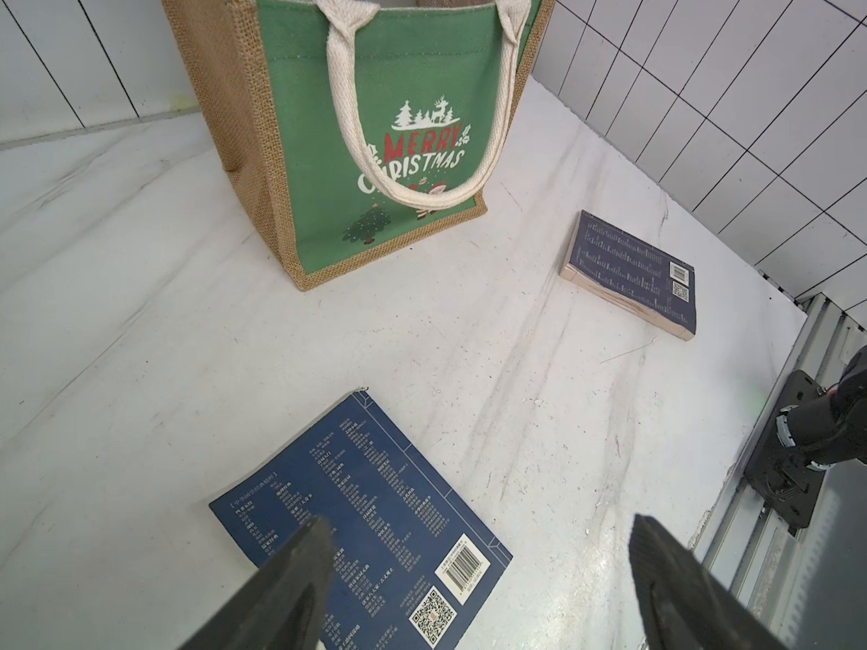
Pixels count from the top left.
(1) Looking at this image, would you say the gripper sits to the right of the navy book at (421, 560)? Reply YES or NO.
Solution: YES
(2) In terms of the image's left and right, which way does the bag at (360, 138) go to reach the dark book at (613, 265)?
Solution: Right
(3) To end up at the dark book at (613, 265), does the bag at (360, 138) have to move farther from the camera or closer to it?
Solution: Farther
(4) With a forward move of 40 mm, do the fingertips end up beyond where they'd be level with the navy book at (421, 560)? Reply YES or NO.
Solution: NO
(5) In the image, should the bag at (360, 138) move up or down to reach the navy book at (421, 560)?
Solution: Down
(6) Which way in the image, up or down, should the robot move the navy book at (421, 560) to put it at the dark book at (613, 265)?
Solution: Up
